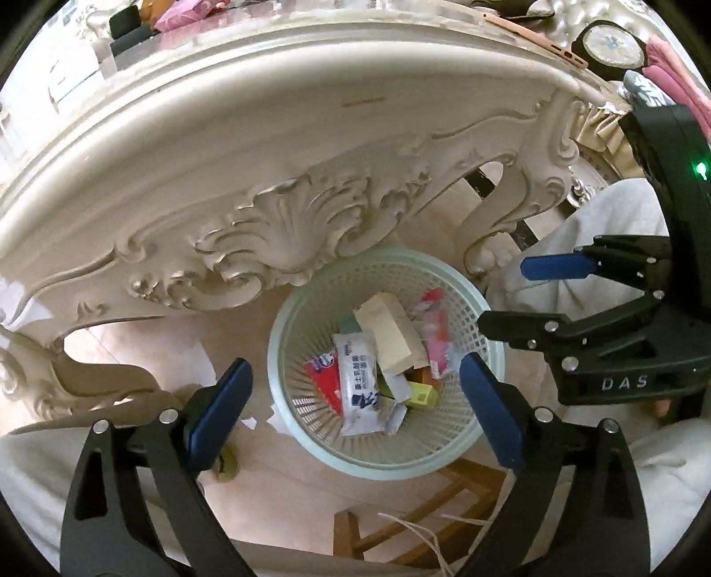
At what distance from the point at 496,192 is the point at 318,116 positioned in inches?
14.35

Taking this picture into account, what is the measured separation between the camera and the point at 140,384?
0.313 metres

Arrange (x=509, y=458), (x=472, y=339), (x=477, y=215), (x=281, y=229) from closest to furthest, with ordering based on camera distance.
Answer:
(x=509, y=458) < (x=281, y=229) < (x=472, y=339) < (x=477, y=215)

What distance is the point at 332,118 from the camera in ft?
0.332

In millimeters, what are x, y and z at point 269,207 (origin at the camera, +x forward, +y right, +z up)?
(146, -49, 46)

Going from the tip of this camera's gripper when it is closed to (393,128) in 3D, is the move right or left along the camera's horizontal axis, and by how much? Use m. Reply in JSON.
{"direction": "right", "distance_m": 0.021}

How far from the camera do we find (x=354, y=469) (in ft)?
0.689

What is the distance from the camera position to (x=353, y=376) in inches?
11.77

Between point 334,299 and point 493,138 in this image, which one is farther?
point 334,299

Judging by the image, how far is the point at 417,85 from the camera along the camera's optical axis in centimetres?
9.5

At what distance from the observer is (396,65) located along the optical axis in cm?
7.7

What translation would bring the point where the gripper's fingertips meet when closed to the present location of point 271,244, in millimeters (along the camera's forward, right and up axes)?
(46, -56, 64)

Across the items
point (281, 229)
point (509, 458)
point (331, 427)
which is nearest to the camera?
point (509, 458)

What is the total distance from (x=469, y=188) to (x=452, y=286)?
499 millimetres

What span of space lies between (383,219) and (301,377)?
18.6 cm

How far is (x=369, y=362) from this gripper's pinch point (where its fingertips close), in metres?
0.182

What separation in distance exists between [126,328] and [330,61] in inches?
26.79

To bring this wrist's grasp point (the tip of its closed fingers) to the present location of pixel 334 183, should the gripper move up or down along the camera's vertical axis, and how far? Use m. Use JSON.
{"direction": "up", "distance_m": 0.099}

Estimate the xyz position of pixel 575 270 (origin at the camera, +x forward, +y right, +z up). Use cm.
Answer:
(13.8, 14.6, 1.2)

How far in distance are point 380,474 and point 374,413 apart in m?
0.089

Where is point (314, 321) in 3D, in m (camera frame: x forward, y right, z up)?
(0.316, -0.047, -0.038)

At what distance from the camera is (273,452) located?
41.5 cm

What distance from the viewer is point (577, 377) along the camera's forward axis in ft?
0.219

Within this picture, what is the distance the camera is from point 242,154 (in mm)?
99

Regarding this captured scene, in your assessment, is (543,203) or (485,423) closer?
(485,423)

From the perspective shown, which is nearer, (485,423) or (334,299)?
(485,423)

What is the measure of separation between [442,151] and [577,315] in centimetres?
22.1
